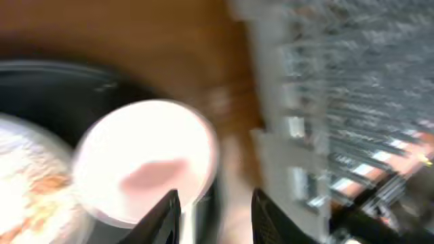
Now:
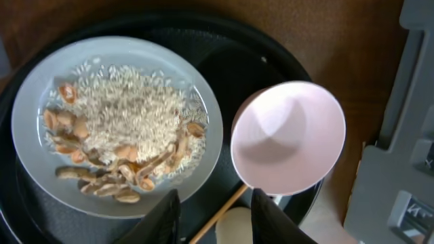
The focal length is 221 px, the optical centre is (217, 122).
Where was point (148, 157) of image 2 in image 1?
out of view
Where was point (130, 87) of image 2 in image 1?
out of view
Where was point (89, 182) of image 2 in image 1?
out of view
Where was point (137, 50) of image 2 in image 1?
out of view
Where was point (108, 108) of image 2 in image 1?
out of view
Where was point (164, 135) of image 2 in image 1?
out of view
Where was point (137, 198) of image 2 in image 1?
out of view
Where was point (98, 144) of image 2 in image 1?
out of view
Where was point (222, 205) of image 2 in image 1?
out of view
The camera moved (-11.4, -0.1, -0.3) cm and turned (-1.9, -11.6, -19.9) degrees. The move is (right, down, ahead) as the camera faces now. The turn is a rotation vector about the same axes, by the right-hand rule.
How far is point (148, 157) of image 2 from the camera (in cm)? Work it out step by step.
Same point in image 1: out of view, so can't triangulate
Depth ~ 22.0 cm
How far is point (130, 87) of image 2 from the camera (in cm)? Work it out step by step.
Same point in image 1: out of view, so can't triangulate
Depth ~ 20.5 cm
